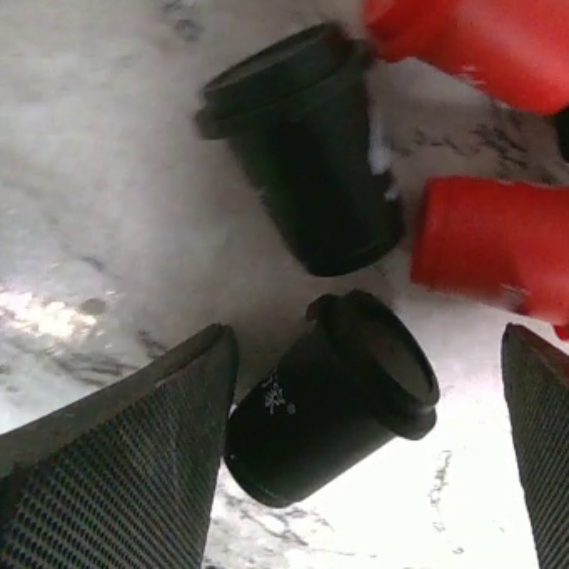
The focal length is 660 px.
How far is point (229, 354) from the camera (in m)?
0.14
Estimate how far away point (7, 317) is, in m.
0.14
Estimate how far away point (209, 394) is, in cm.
12.5
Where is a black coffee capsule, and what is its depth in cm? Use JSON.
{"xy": [351, 387], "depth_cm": 12.0}
